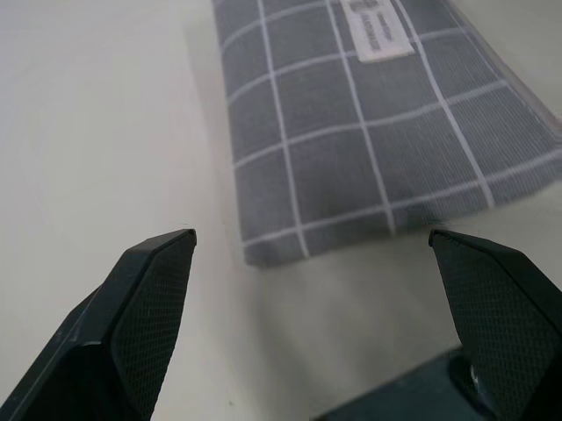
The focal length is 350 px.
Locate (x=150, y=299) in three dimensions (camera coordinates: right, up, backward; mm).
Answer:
(-26, -17, -69)

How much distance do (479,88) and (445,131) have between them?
3.0cm

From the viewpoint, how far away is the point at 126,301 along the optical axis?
0.202 ft

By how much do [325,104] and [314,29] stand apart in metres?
0.05

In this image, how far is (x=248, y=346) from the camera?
0.13 metres

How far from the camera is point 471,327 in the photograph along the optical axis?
8.1 centimetres

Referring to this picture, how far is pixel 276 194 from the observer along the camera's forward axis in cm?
14.3

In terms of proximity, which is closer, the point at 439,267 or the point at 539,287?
the point at 539,287

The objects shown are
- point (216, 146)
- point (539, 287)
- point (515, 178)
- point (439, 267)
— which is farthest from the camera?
point (216, 146)

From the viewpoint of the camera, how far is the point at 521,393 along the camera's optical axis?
64 millimetres

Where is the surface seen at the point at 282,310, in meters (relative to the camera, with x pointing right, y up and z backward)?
(0.001, -0.038, -0.136)

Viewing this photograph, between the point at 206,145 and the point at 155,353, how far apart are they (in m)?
0.14

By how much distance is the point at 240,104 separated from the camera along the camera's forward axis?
169 mm

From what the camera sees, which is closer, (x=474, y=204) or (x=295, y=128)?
(x=474, y=204)

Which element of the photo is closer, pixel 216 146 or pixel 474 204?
pixel 474 204

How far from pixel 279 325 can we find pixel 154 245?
0.07 m

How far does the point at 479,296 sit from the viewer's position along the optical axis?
3.08 inches

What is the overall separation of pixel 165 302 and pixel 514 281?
72 mm

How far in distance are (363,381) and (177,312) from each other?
0.07 m

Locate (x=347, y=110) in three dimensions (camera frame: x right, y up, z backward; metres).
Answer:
(0.029, 0.043, -0.147)

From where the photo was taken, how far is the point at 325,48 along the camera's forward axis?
16.3 centimetres

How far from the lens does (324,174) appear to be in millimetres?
138

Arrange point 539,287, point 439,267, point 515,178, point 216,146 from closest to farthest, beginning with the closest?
point 539,287 → point 439,267 → point 515,178 → point 216,146
